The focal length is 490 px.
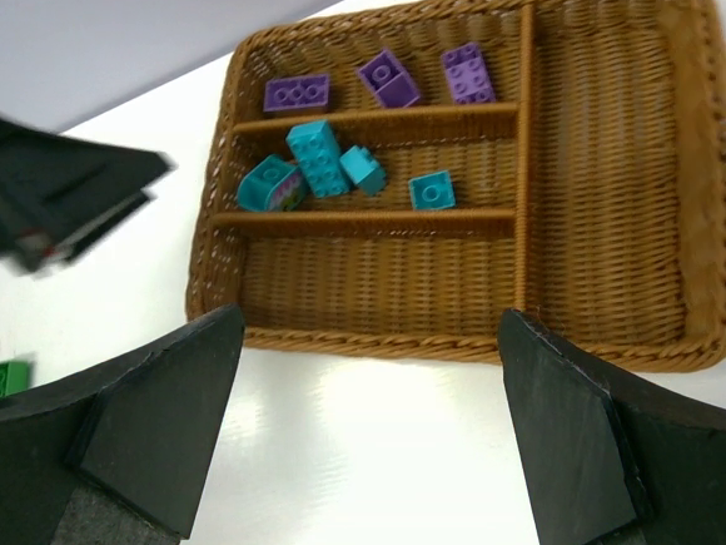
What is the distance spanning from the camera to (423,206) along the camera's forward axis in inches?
15.70

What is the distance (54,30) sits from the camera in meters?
0.483

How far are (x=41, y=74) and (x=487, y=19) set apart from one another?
0.466 meters

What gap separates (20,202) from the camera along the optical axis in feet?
0.825

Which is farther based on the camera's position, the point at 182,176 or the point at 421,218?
the point at 182,176

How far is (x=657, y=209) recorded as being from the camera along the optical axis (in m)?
0.349

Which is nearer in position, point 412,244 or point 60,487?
point 60,487

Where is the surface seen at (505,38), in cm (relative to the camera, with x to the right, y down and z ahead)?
(12.3, -20.3, 41.4)

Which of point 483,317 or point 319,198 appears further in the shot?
point 319,198

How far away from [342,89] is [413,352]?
27.7cm

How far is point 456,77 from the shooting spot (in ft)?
1.345

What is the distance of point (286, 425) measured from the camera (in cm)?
42.1

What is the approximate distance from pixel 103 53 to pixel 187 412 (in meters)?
0.537

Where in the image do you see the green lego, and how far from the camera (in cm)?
(3,378), 52.3 cm

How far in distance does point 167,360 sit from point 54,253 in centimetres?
21.1

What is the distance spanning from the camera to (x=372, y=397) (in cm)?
39.9

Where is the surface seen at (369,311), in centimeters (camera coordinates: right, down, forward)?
(0.6, 3.2, 41.1)

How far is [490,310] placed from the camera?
1.240ft
